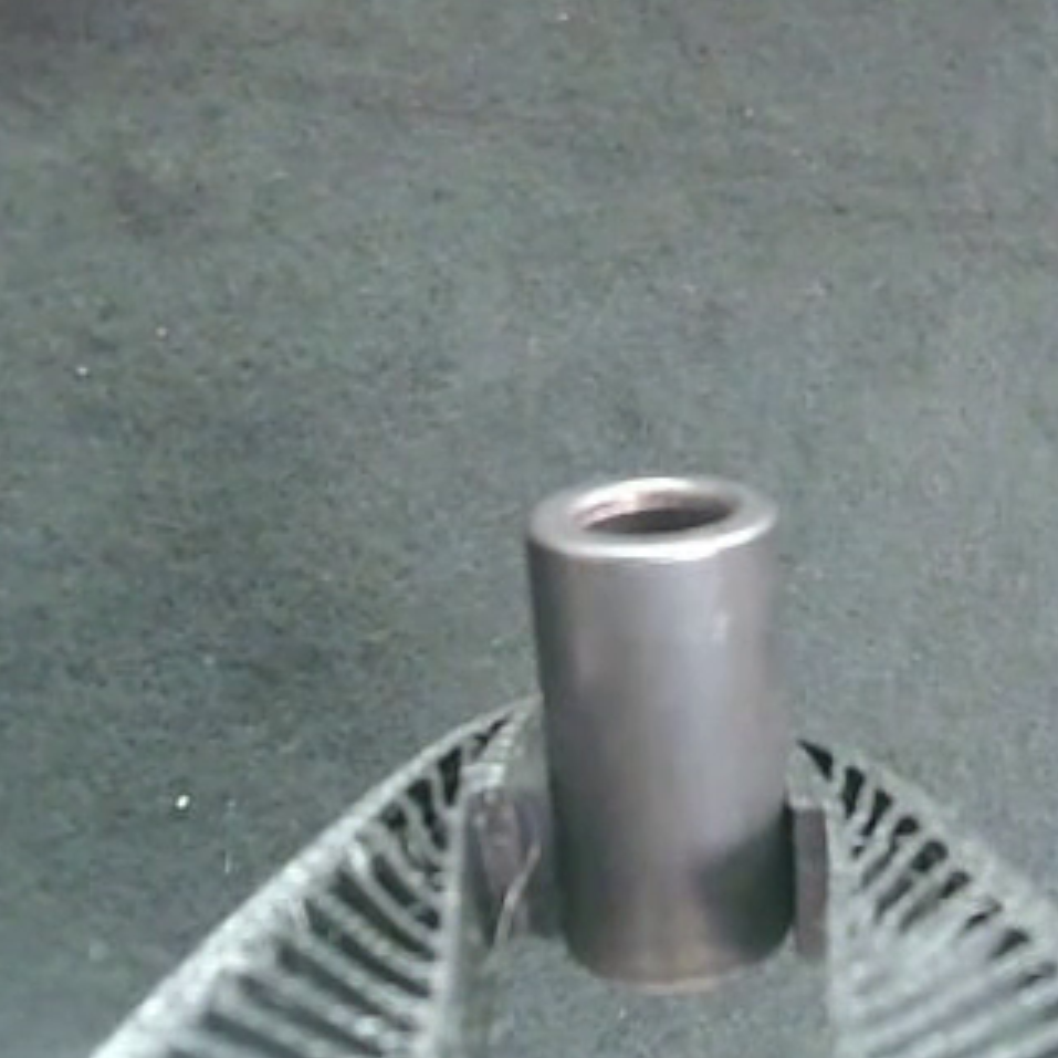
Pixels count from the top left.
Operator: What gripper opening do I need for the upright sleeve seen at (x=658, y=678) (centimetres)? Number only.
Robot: 1.8
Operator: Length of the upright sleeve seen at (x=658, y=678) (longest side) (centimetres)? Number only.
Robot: 3.9
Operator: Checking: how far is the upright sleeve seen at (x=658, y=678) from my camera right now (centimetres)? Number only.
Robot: 10.9
